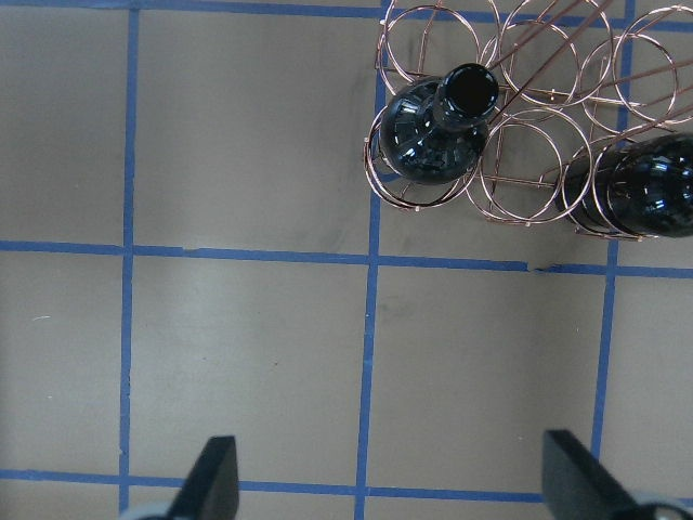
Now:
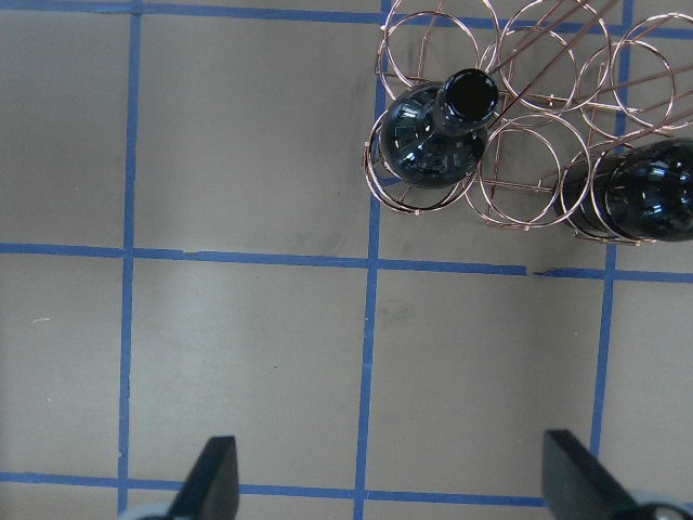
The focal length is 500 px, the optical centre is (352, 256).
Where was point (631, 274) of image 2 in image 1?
[633, 270]
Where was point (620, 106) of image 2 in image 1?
[622, 101]
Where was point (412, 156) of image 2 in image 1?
[411, 152]
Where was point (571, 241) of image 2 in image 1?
[572, 236]
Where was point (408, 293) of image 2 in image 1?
[409, 289]
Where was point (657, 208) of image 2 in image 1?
[659, 203]
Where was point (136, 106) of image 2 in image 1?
[135, 103]
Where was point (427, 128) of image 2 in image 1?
[426, 123]
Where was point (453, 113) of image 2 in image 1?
[453, 108]
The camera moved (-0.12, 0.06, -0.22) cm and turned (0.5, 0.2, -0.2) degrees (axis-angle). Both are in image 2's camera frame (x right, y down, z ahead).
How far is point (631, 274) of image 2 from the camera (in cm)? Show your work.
Same point in image 1: (633, 270)
Lens distortion: small
Corrected for the turn = (633, 270) rotated by (-0.5, -0.2, 0.2) degrees = (631, 275)
Shift in y = 275 - 274 = 1 px, too small to triangulate
Depth ≈ 50.0 cm
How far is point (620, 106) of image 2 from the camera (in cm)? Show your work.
Same point in image 1: (622, 101)
Lens distortion: small
Corrected for the turn = (622, 101) rotated by (-0.5, -0.2, 0.2) degrees = (620, 107)
Shift in y = 107 - 106 = 1 px, too small to triangulate
Depth ≈ 48.6 cm
